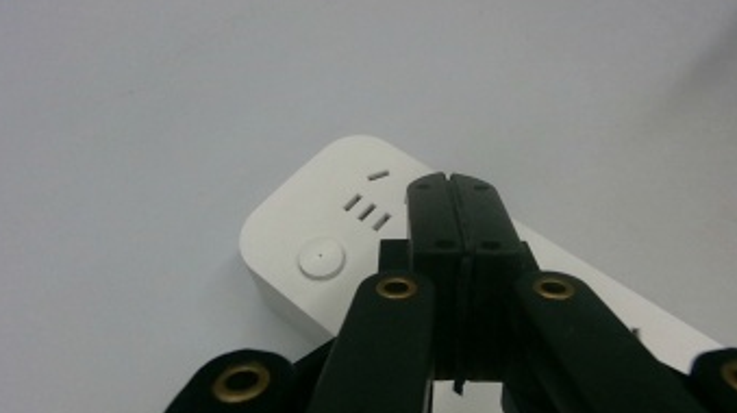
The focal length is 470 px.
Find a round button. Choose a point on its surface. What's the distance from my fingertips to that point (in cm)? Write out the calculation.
Where the fingertips would meet: pixel (436, 216), depth: about 10.8 cm
Round button: pixel (320, 261), depth: about 14.8 cm
Ahead = object depth - fingertip depth = 14.8 - 10.8 = 4.0 cm
Right of the fingertips: about -3.4 cm
Down from the fingertips: about 1.2 cm
Straight-line distance = sqrt(ahead^2 + right^2 + down^2) = sqrt(4.0^2 + (-3.4)^2 + 1.2^2) = 5.4 cm
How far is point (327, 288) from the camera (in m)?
0.146
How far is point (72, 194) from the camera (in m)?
0.201
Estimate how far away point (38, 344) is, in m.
0.167
